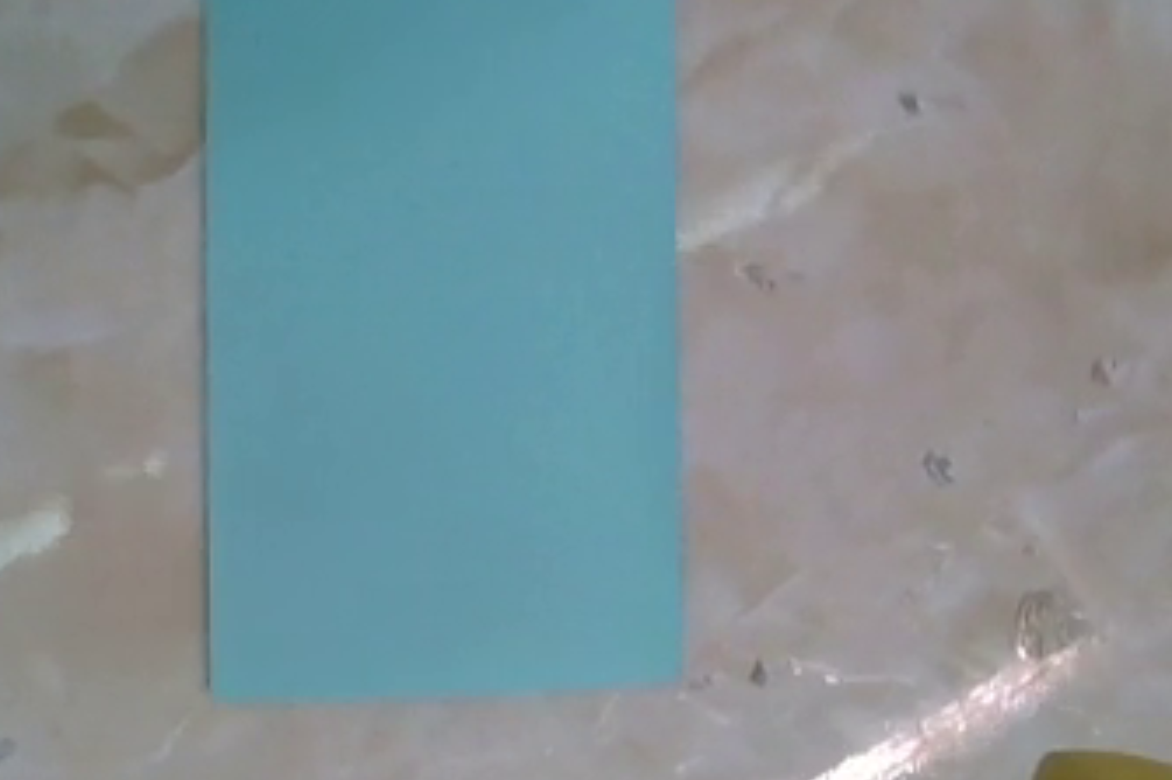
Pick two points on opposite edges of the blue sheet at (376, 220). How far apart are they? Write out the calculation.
Physical size ≈ 9.5 cm
Opposite edges: (207, 223), (672, 217)
Size in pixels = √((672 − 207)² + (223 − 217)²) = 465 px
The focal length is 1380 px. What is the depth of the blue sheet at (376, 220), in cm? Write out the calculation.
Depth = focal length × physical size / size in pixels = 1380 × 9.5 / 465 = 28.2 cm
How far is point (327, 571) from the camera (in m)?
0.27
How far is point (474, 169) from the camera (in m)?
0.28
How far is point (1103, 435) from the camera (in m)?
0.30
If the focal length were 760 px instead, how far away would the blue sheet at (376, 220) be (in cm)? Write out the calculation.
Depth = focal length × physical size / size in pixels = 760 × 9.5 / 465 = 15.5 cm
